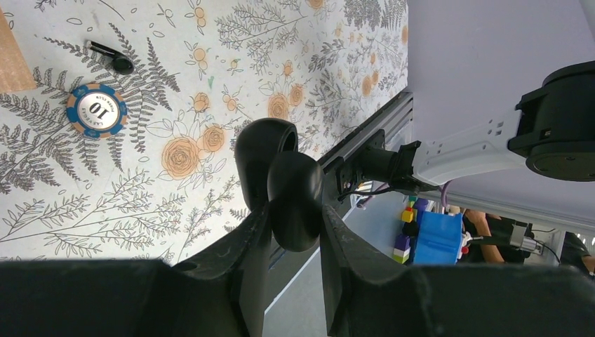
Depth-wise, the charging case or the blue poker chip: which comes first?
The charging case
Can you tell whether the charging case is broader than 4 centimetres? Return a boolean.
True
